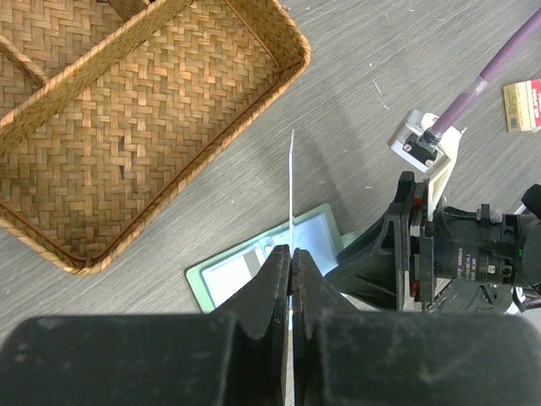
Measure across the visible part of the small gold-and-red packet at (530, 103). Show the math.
True size ~ 7.1 cm
Edges: (528, 81), (534, 131)
Size in the image = sqrt((534 - 528)**2 + (131 - 81)**2) = 50 px
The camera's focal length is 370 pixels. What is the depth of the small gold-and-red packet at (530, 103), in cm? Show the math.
Distance = focal length * true size / size in the image = 370 * 7.1 / 50 = 52.5 cm
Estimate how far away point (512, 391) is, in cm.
3.0
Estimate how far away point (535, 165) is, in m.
0.56
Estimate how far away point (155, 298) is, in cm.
31.9
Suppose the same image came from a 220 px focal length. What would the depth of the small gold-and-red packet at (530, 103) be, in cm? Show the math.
Distance = focal length * true size / size in the image = 220 * 7.1 / 50 = 31.2 cm
